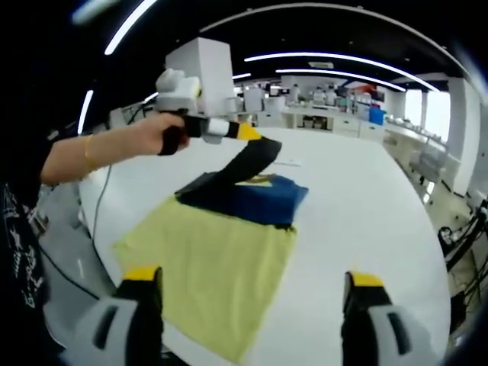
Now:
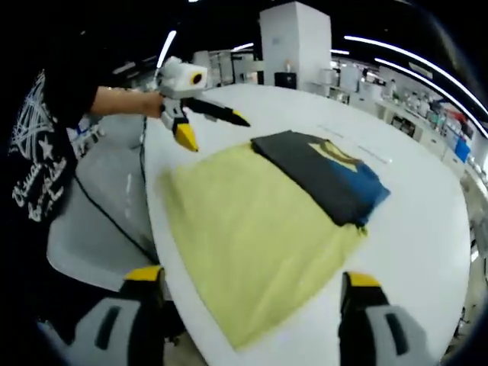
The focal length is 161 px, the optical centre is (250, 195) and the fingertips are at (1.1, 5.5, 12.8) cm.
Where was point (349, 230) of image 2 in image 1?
[279, 234]
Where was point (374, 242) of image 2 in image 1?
[306, 234]
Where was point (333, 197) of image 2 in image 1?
[258, 213]
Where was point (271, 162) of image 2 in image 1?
[196, 206]
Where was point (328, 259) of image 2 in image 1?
[270, 264]
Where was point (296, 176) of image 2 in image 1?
[222, 208]
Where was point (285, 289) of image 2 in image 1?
[246, 301]
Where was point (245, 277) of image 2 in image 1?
[211, 303]
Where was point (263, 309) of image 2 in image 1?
[238, 320]
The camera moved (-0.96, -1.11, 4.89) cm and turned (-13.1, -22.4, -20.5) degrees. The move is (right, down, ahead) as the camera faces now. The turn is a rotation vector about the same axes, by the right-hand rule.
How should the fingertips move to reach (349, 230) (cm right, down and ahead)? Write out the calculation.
In image 1: (279, 234)
Lens distortion: too large to triangulate
Estimated depth ~ 20.5 cm
Right of the camera ~ 14.8 cm
Down from the camera ~ 5.3 cm
From the fingertips = (right, down, depth) - fingertips = (14.8, 5.3, 20.5) - (1.1, 5.5, 12.8) = (13.7, -0.2, 7.7) cm
Between the fingers? no
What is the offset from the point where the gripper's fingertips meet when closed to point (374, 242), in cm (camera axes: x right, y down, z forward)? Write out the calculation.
In image 1: (306, 234)
Lens distortion: too large to triangulate
Estimated depth ~ 18.4 cm
Right of the camera ~ 18.9 cm
Down from the camera ~ 7.1 cm
From the fingertips = (right, down, depth) - fingertips = (18.9, 7.1, 18.4) - (1.1, 5.5, 12.8) = (17.8, 1.6, 5.6) cm
Between the fingers? no
